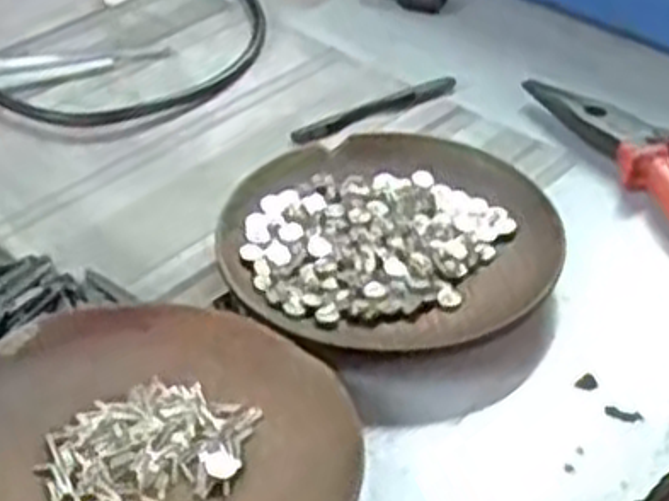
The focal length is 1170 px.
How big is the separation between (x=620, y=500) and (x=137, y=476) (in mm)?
132

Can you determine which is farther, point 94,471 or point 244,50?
point 244,50

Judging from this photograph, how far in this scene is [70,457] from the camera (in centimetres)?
32.3

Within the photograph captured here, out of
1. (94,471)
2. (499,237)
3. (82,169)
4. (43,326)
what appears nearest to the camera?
(94,471)

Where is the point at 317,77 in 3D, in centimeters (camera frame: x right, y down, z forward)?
(-0.7, -7.5, 50.9)

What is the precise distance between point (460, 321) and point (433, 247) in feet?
0.11

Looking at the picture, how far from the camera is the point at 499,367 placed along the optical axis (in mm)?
365

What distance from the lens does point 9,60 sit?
1.687 ft

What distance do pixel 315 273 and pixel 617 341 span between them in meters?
0.10

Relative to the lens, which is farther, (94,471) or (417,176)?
(417,176)

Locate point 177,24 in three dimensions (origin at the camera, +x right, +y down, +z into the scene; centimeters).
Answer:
(-7.2, -10.4, 54.7)

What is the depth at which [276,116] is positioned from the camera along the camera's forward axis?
19.03 inches

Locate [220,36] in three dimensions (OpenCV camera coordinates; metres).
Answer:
(-0.052, -0.097, 0.537)

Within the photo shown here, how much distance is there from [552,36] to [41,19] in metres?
0.24

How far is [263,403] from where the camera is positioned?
1.115 feet

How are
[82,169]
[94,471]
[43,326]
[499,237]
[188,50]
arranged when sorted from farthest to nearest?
[188,50]
[82,169]
[499,237]
[43,326]
[94,471]

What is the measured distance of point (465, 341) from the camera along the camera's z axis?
368mm

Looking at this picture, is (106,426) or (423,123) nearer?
(106,426)

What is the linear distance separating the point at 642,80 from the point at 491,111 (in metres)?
0.07

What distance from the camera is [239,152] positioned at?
18.25 inches

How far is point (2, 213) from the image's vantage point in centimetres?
43.1

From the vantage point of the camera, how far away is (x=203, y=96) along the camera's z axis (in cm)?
49.9

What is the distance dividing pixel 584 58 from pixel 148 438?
28.8cm
